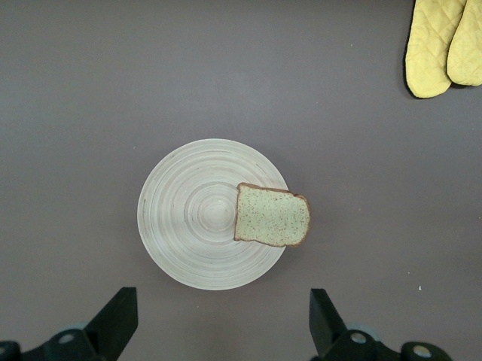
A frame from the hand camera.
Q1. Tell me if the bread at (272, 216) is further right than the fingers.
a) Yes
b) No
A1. a

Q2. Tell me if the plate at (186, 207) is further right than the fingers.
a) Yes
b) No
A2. b

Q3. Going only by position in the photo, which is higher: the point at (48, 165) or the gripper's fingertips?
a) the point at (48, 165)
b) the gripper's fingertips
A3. a

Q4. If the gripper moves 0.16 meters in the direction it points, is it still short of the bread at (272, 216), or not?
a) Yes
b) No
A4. a

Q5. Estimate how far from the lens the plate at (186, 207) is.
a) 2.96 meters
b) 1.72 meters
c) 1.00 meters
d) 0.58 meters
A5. d

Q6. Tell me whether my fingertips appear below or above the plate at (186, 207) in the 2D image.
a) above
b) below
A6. b

